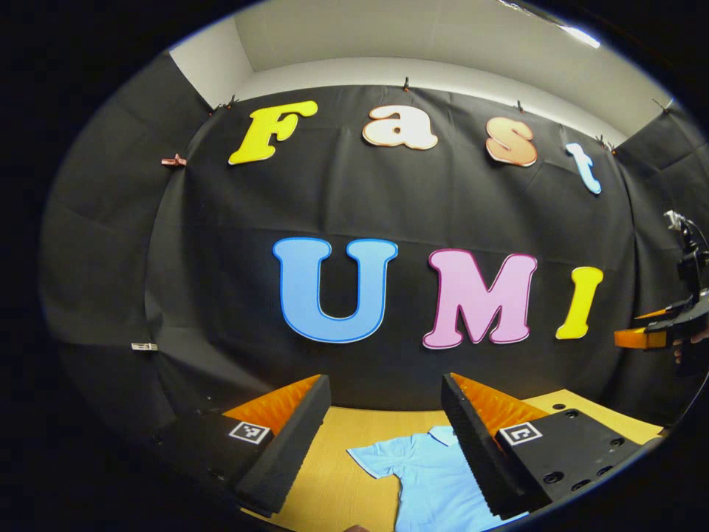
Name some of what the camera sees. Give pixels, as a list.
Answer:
- wooden table (330,462)
- light blue short-sleeved shirt (430,476)

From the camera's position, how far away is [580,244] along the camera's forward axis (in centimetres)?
53.1

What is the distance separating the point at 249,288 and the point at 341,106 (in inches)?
28.93

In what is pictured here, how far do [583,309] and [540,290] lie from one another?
24.6cm

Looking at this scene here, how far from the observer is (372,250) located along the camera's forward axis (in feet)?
1.989

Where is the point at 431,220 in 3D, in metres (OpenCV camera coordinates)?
(0.205, -0.141, 0.601)

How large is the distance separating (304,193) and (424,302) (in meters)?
0.475

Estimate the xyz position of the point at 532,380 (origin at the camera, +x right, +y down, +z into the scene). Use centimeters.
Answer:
(60.7, 46.2, 56.1)

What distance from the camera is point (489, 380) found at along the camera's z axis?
1.935 feet

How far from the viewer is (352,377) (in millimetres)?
642

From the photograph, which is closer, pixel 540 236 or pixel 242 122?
pixel 540 236

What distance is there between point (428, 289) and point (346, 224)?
29.4cm

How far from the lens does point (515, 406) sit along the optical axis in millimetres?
75

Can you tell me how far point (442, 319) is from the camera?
0.604 meters

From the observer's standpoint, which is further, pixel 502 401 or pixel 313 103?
pixel 313 103

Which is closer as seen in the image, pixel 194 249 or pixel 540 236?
pixel 540 236

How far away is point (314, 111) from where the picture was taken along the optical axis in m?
0.640

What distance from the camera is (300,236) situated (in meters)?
0.628
